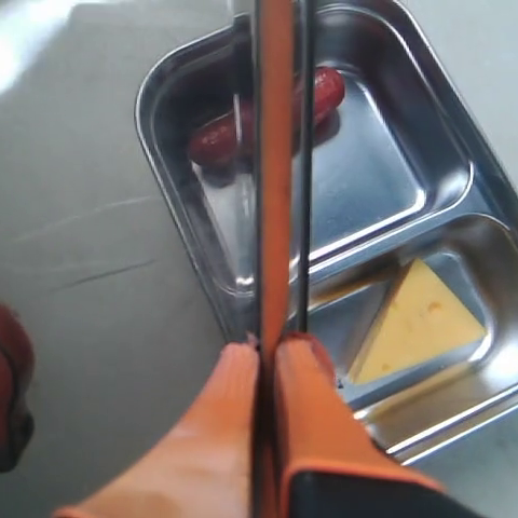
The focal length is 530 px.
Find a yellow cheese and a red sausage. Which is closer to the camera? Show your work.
Yellow cheese: at (424, 323), depth ≈ 27.2 cm
Red sausage: at (213, 145), depth ≈ 30.2 cm
Comparison: 27.2 < 30.2
Closer: yellow cheese
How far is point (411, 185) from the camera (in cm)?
30.8
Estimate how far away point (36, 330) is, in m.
0.299
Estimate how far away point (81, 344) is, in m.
0.298
